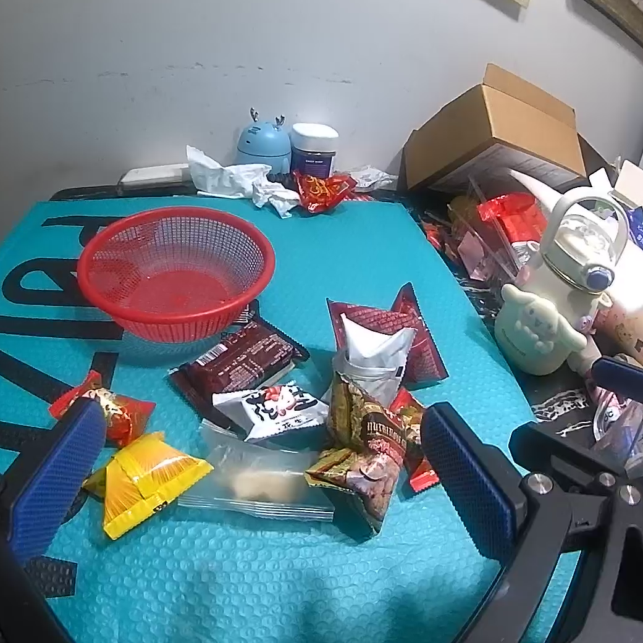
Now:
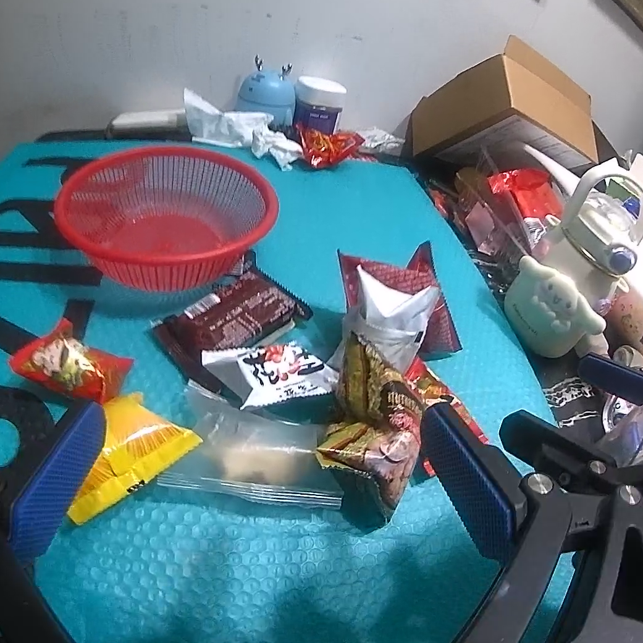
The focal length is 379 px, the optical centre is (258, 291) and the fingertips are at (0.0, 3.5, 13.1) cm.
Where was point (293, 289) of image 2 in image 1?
[292, 334]
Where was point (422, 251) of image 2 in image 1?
[404, 292]
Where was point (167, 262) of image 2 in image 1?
[178, 319]
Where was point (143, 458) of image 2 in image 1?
[166, 484]
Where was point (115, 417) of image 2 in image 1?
[141, 451]
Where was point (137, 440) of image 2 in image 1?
[160, 469]
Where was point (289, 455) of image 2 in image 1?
[286, 477]
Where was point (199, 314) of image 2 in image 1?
[209, 362]
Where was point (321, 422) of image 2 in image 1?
[316, 449]
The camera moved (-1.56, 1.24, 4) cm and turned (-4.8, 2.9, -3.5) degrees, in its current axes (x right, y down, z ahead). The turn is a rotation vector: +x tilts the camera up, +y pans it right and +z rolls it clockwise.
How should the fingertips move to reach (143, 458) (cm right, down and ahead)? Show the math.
Match in image 1: (166, 484)
Lens distortion: too large to triangulate
Depth by eye ≈ 16.1 cm
Right of the camera ≈ -5.4 cm
Down from the camera ≈ 7.9 cm
From the fingertips = (right, down, depth) - fingertips = (-5.4, 7.9, 16.1) - (0.0, 3.5, 13.1) = (-5.4, 4.4, 3.0) cm
Is that point where the fingertips would close? no
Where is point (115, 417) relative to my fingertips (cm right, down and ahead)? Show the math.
Match in image 1: (141, 451)
Lens distortion: too large to triangulate
Depth by eye ≈ 17.4 cm
Right of the camera ≈ -7.2 cm
Down from the camera ≈ 6.3 cm
From the fingertips = (right, down, depth) - fingertips = (-7.2, 6.3, 17.4) - (0.0, 3.5, 13.1) = (-7.2, 2.8, 4.3) cm
Is that point where the fingertips would close? no
